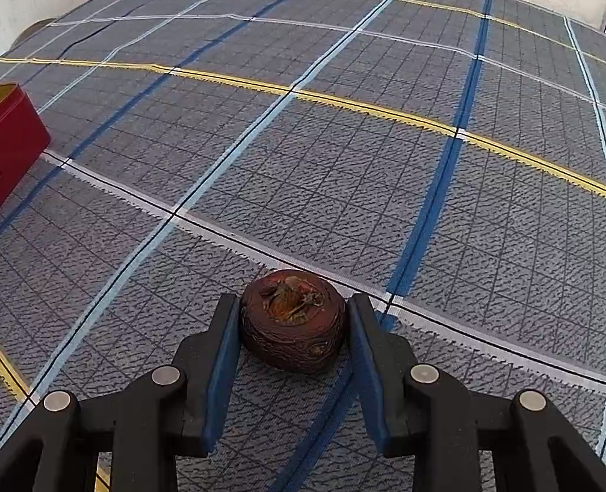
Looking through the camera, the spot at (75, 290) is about 14.4 centimeters away.
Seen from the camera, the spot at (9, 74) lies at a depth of 32.2 centimeters.
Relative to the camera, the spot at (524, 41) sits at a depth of 25.7 centimeters.
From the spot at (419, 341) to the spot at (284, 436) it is 5.6 centimeters.
